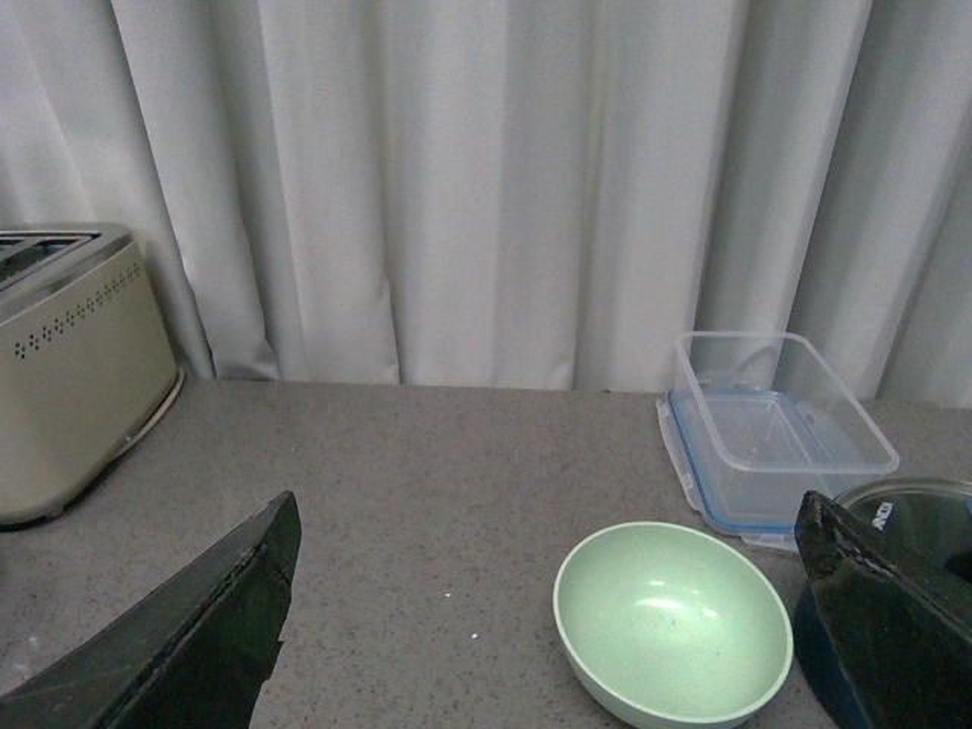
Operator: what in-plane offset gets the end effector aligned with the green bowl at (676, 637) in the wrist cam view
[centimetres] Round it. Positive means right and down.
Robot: [12, 28]
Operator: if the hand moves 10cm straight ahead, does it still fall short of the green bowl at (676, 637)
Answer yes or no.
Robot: yes
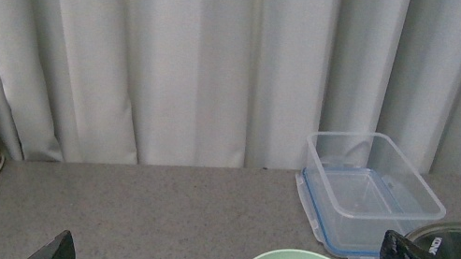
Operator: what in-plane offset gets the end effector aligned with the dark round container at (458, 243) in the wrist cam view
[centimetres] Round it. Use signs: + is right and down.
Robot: [27, 20]
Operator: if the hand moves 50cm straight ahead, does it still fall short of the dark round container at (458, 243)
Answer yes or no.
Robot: no
